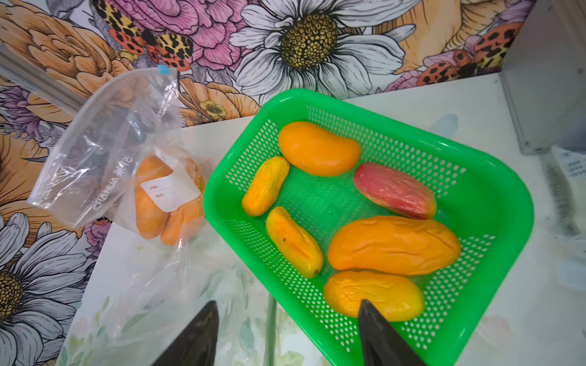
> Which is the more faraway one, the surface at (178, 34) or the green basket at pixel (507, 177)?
The surface at (178, 34).
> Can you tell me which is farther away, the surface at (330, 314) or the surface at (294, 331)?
The surface at (294, 331).
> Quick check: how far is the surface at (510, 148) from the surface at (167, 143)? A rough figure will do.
21 inches.
